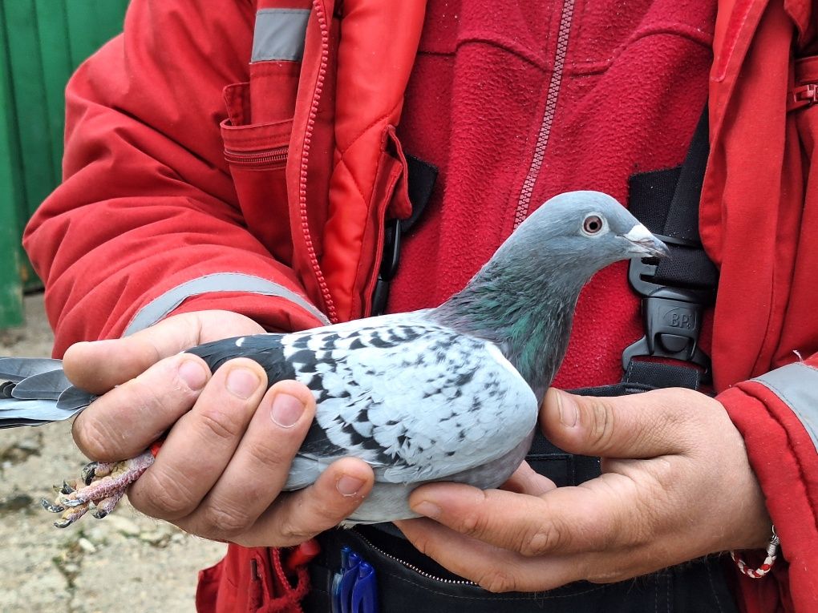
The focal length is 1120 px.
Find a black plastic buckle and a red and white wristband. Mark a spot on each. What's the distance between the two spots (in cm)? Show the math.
Black plastic buckle: pixel (669, 315), depth ~ 51.4 cm
Red and white wristband: pixel (767, 561), depth ~ 47.8 cm
Gap across the image ~ 10.9 cm
Depth gap = 51.4 - 47.8 = 3.6 cm
Distance = sqrt(gap across the image**2 + depth gap**2) = sqrt(10.9**2 + 3.6**2) = 11.5 cm
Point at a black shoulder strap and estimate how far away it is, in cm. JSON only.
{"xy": [671, 275], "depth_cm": 51.6}
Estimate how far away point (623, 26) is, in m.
0.546
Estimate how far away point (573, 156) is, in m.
0.548
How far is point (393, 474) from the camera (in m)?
0.470
